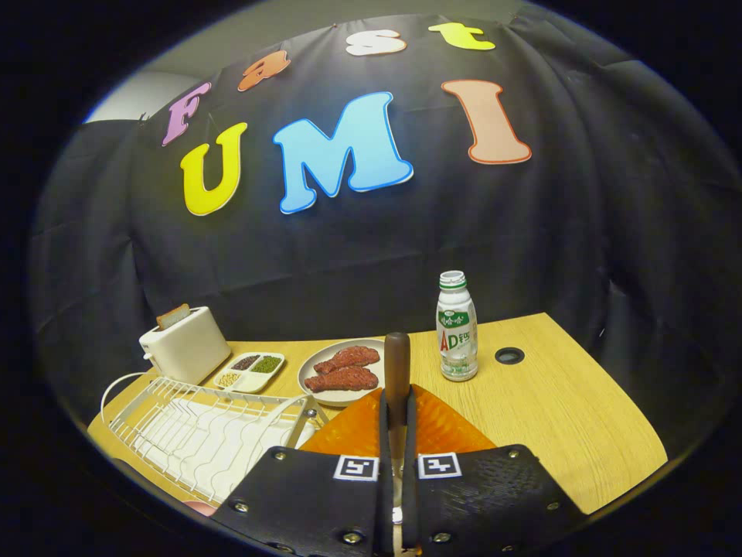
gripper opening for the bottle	6.0 centimeters.
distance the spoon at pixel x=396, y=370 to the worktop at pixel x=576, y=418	30.0 centimeters.
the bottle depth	34.7 centimeters.
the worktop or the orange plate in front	The orange plate.
